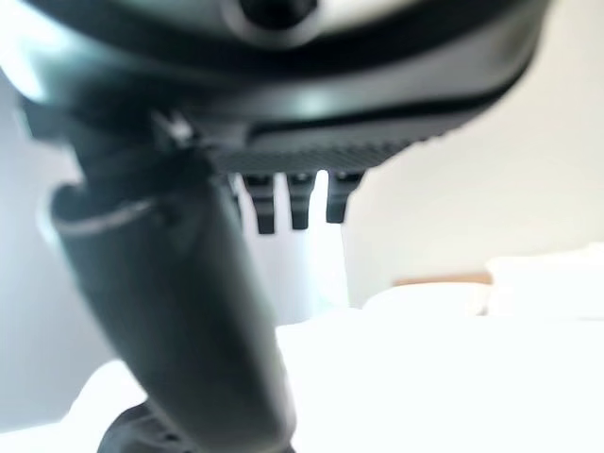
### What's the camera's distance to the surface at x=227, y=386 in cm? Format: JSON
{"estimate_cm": 7.7}

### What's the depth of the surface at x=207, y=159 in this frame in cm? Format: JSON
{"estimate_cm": 6.5}

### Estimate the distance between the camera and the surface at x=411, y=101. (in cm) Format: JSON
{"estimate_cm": 6.2}

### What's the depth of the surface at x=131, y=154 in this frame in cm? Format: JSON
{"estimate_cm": 5.9}

